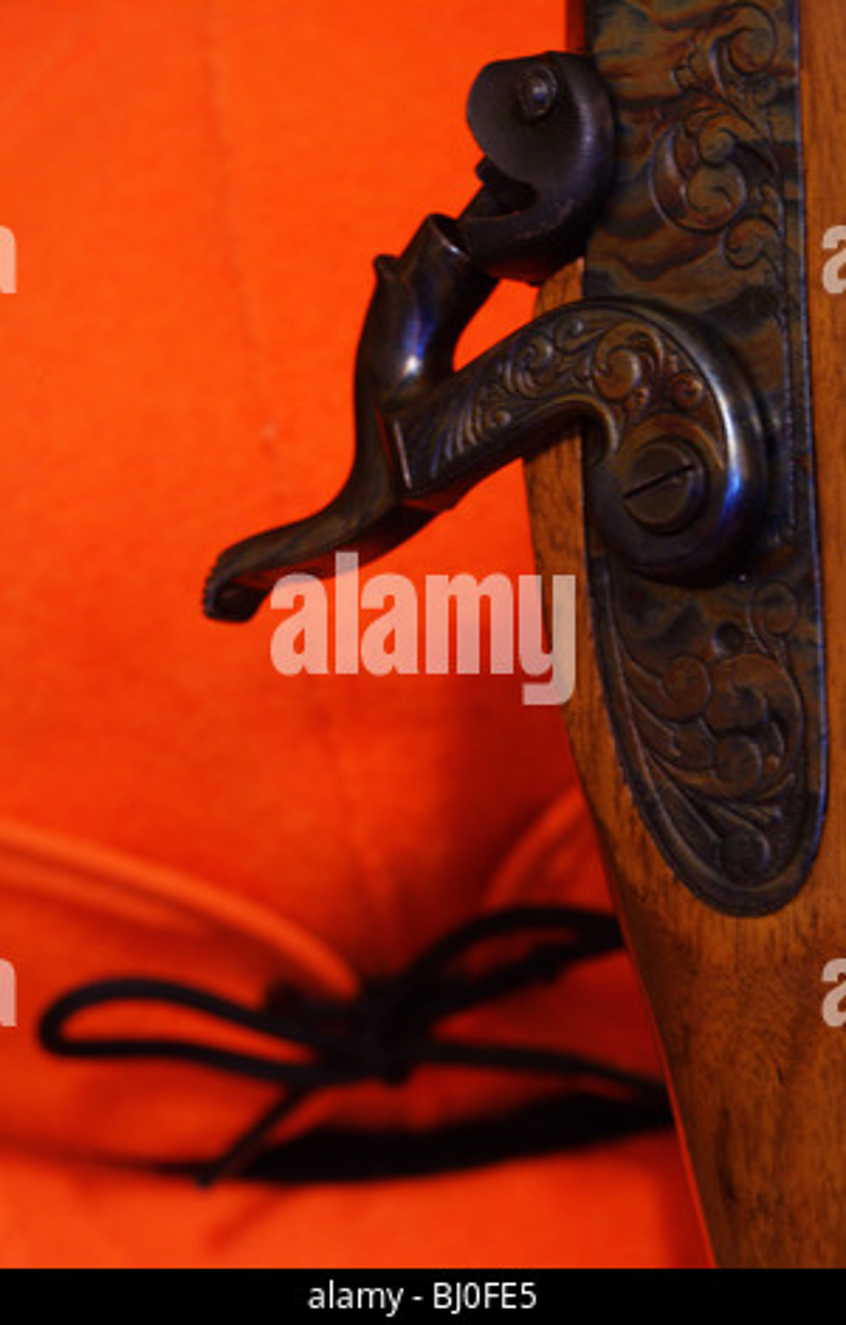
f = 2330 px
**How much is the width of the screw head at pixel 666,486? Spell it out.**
ten millimetres

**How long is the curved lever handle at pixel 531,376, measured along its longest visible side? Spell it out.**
seventy-two millimetres

